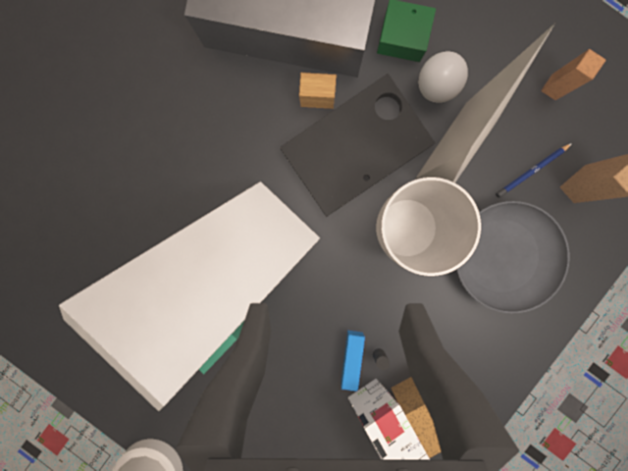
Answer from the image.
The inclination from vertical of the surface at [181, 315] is 44°.
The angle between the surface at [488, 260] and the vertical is 90°.
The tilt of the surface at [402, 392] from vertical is 0°.
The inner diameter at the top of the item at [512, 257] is 14 cm.
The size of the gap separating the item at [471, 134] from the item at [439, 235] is 1 cm.
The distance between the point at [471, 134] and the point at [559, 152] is 21 cm.
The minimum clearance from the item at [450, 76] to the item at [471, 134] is 2 cm.
